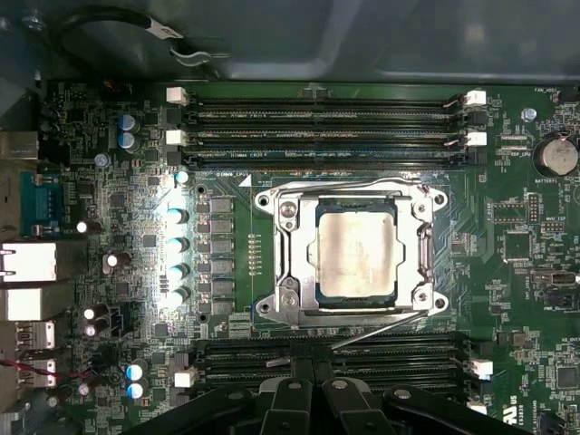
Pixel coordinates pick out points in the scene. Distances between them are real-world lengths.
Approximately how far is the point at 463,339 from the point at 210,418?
14.9 cm

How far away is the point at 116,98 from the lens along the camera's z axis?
186mm

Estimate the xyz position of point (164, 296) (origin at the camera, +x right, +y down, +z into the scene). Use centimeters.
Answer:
(-6.5, 3.9, 18.7)

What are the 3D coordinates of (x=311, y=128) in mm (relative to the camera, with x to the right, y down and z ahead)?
(12, -50, 188)

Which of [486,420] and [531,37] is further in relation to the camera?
[531,37]

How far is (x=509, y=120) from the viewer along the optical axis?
19.8 centimetres

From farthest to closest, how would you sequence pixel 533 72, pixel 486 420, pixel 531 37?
pixel 533 72, pixel 531 37, pixel 486 420

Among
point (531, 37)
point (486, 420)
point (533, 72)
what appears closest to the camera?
point (486, 420)

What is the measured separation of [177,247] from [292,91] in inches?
3.96

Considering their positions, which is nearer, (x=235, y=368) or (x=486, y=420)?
(x=486, y=420)

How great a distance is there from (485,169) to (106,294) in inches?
8.44

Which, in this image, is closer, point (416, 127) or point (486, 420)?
point (486, 420)

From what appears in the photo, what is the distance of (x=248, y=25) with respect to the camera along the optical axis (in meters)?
0.145

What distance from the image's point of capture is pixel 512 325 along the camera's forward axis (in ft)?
0.651

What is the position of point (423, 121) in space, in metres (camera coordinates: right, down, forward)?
(0.072, -0.054, 0.191)

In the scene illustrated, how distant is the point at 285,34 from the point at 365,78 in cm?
5.7

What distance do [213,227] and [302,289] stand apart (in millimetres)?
55

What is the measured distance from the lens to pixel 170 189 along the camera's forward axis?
18.7cm

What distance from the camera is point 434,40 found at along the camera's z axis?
0.153 m

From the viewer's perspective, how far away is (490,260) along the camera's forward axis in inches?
7.78

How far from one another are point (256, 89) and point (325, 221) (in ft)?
0.257

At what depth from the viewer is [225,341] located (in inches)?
7.36

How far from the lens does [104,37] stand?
145mm
